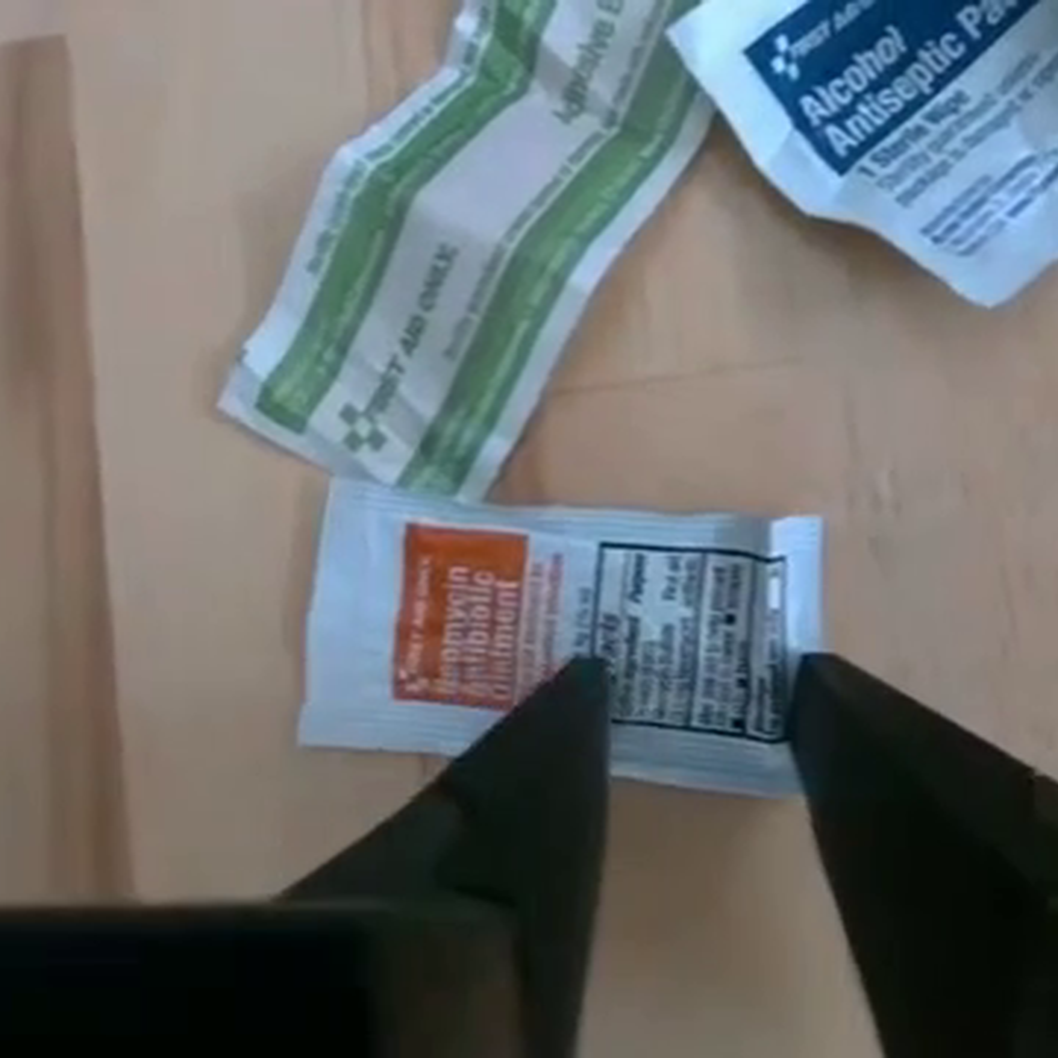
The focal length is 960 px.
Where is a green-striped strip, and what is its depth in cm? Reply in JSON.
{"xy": [621, 166], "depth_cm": 11.5}
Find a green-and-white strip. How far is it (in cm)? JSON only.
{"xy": [489, 195], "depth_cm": 11.4}
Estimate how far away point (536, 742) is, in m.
0.08
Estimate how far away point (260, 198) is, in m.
0.12
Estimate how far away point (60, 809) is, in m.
0.12
